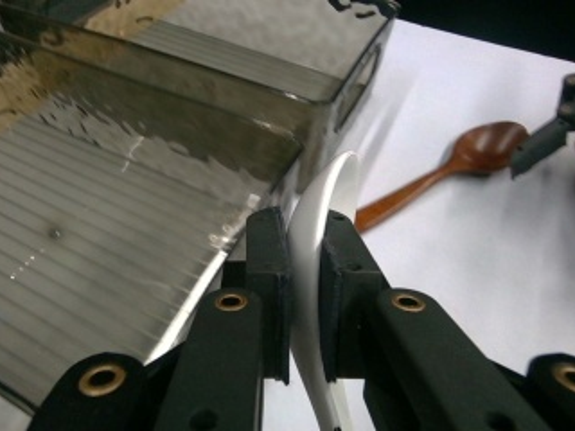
1. Which is closest to the camera between the surface at (99, 114) and the surface at (67, 356)?
a: the surface at (67, 356)
b: the surface at (99, 114)
a: the surface at (67, 356)
2. From this vantage point, how far off is the surface at (426, 272)?
a: 52.4 cm
b: 24.8 cm
c: 110.9 cm
b: 24.8 cm
3. Depth of the surface at (103, 209) from the viewer?
a: 24.9 cm
b: 106.2 cm
c: 51.4 cm
a: 24.9 cm
4. What's the distance from my viewpoint to the surface at (108, 194)?
a: 25.6 cm
b: 15.8 cm
c: 9.8 cm
a: 25.6 cm
5. Estimate depth: the surface at (54, 264).
a: 22.3 cm
b: 86.2 cm
c: 11.4 cm
d: 43.8 cm
a: 22.3 cm
6. i need the depth for the surface at (27, 227)
a: 51.9 cm
b: 23.6 cm
c: 114.0 cm
d: 250.3 cm
b: 23.6 cm
